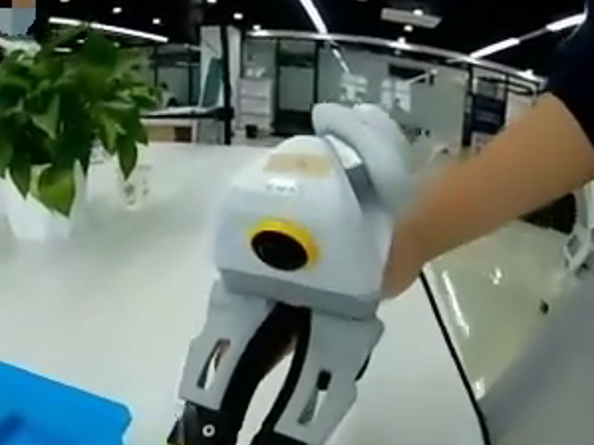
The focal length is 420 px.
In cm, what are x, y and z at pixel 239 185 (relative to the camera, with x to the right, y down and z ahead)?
(-2.1, -1.4, 15.5)

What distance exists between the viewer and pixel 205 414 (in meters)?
0.163

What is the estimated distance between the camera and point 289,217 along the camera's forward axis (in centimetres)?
15.1

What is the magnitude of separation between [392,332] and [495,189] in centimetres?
24.4

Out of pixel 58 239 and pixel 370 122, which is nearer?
pixel 370 122

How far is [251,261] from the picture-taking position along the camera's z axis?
0.555ft

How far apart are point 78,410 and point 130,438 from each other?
0.052 meters

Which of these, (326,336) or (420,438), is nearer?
(326,336)

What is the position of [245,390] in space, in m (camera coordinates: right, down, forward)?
(-0.021, 0.076, 0.179)

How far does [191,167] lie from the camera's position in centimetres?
121.9

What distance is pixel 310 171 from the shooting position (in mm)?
156

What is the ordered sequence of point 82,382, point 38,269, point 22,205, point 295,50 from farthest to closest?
point 295,50 > point 22,205 > point 38,269 > point 82,382

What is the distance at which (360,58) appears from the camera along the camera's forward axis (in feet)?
18.586

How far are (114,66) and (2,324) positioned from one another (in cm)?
39.7

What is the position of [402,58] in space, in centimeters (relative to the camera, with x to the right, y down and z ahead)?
(163.0, -235.8, 564.9)

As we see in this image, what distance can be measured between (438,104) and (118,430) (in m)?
6.306

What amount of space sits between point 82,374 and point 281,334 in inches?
8.46

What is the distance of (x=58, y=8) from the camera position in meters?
4.136

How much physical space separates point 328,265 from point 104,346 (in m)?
0.282

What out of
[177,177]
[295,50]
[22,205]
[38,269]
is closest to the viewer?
[38,269]

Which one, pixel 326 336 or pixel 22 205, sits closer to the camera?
pixel 326 336

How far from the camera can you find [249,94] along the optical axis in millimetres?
5794

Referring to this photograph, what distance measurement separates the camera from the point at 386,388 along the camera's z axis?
350 millimetres
